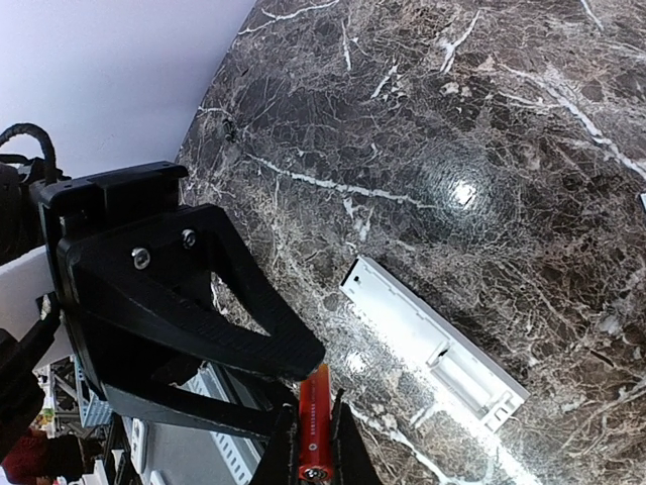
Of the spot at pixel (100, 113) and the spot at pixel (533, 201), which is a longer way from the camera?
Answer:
spot at pixel (100, 113)
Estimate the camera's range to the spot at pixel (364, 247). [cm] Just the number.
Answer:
27.4
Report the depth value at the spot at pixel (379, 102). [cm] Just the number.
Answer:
28.9
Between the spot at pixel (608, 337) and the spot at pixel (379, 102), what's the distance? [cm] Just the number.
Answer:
25.6
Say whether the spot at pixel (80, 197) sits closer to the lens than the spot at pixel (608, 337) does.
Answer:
yes
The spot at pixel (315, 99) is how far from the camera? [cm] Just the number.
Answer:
35.3
